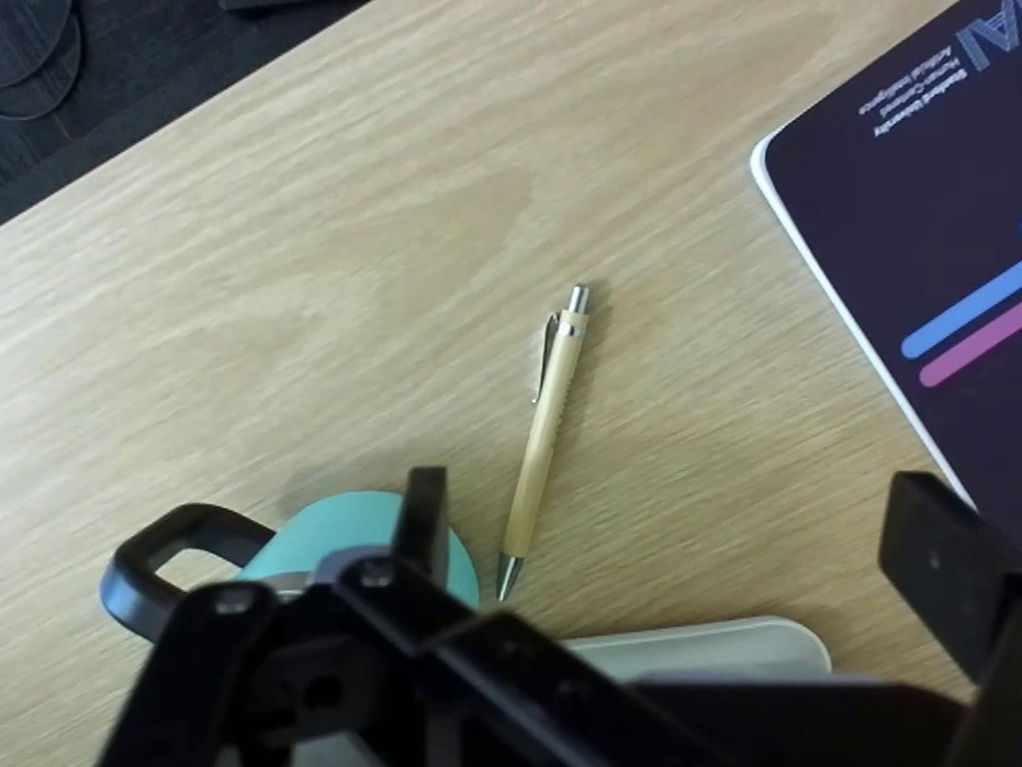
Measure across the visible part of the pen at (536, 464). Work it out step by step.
Physical size ~ 13.1 cm
Edge pixels: (509, 594), (575, 286)
Apparent size = sqrt((575 - 509)**2 + (594 - 286)**2) = 315 px
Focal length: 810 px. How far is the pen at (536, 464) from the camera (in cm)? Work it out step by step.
Distance = focal length * physical size / apparent size = 810 * 13.1 / 315 = 33.7 cm
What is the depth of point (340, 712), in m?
0.12
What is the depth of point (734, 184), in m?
0.31
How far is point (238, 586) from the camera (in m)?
0.11
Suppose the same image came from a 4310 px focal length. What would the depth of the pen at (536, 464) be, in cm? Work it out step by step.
Distance = focal length * physical size / apparent size = 4310 * 13.1 / 315 = 179.2 cm
